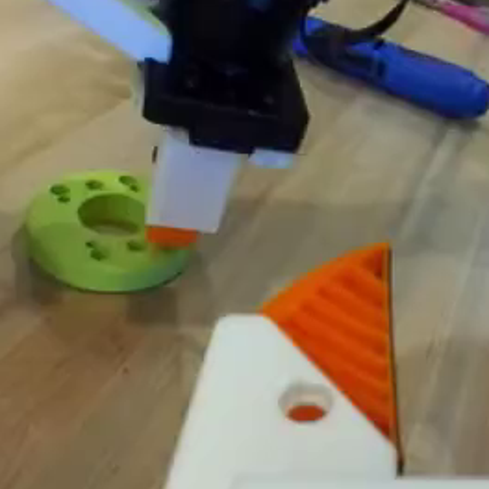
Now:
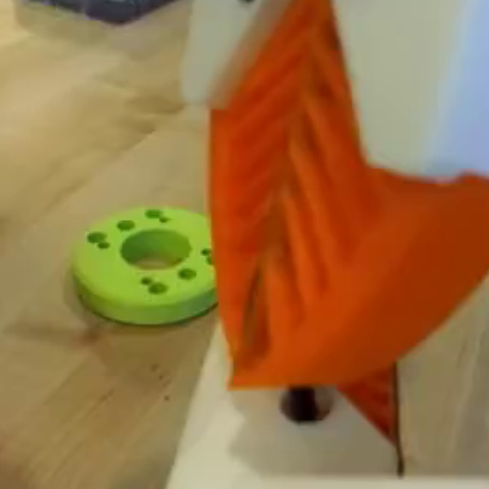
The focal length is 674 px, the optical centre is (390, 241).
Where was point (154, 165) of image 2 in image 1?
[128, 132]
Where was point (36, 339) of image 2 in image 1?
out of view
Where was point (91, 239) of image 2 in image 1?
[58, 200]
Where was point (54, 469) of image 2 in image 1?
[2, 434]
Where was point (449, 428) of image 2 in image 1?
[411, 425]
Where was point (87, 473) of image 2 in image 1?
[38, 441]
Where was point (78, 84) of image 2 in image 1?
[53, 40]
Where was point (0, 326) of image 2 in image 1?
out of view
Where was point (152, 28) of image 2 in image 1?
out of view
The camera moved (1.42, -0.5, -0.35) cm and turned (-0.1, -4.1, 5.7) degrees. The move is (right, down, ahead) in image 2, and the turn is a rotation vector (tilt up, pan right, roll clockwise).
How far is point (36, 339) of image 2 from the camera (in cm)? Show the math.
In image 1: out of view, so can't triangulate
Estimated depth ≈ 34.6 cm
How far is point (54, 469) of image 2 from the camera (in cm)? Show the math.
In image 1: (2, 434)
Lens distortion: small
Without the rotation = (2, 434) rotated by (0.1, 4.1, -5.7) degrees = (84, 460)
Shift in x = 84 - 54 = 30 px
Pixels from centre = 84 - 390 = -306 px
Depth = (focal length · move right - pixels from centre · move ahead) / shift = (674 · 1.42 - (-306) · (-0.35)) / 30 = (957.08 - 107.1) / 30 = 849.98 / 30 = 28.3 cm
